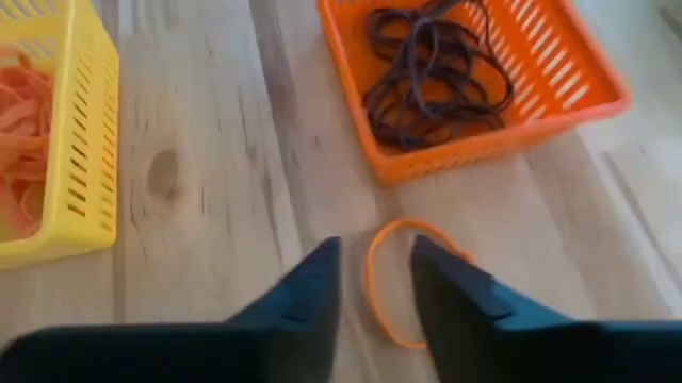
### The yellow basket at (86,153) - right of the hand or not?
No

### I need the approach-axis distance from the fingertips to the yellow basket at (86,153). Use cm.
5.8 centimetres

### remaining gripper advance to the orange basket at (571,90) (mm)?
73 millimetres

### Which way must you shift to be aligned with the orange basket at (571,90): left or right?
Right

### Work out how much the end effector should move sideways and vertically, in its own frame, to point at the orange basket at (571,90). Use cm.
Right 9.5 centimetres, up 4.4 centimetres

